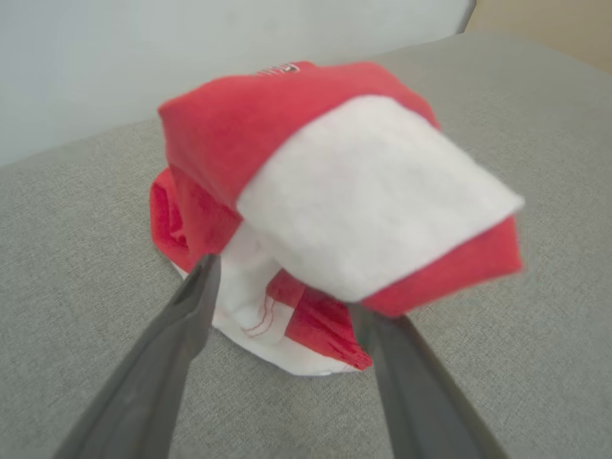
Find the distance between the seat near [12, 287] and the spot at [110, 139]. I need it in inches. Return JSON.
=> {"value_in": 5.0}
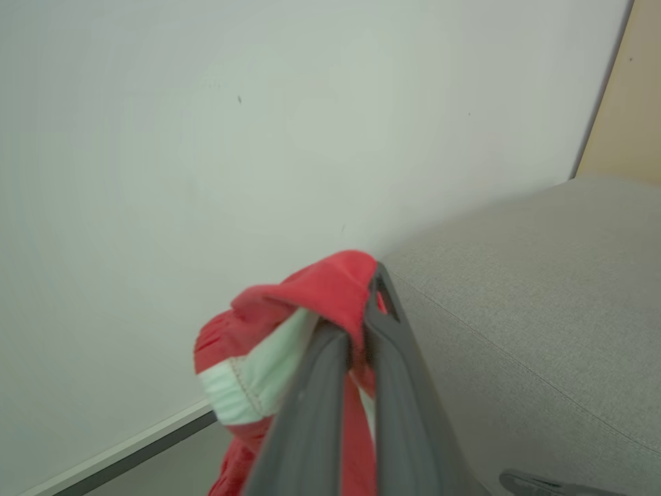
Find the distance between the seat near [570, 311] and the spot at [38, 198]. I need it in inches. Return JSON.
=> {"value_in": 28.2}
